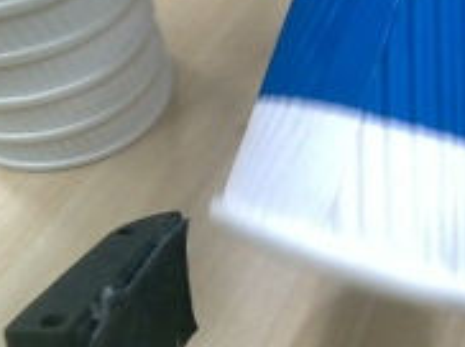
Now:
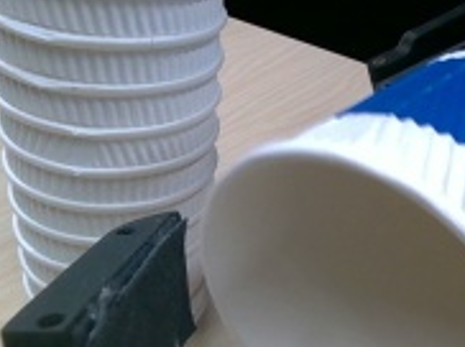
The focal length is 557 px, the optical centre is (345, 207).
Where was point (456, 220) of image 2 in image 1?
moved
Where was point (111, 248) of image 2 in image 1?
on the gripper
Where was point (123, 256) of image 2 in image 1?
on the gripper
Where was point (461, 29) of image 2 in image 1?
out of view
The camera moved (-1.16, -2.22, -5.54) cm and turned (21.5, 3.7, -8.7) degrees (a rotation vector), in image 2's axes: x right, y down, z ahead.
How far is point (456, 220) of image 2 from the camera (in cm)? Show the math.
Match in image 1: it moved, so can't triangulate
Depth by eye ≈ 8.5 cm
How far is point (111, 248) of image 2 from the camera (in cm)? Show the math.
Match in image 1: it moves with the camera, so can't triangulate
Depth by eye ≈ 8.1 cm
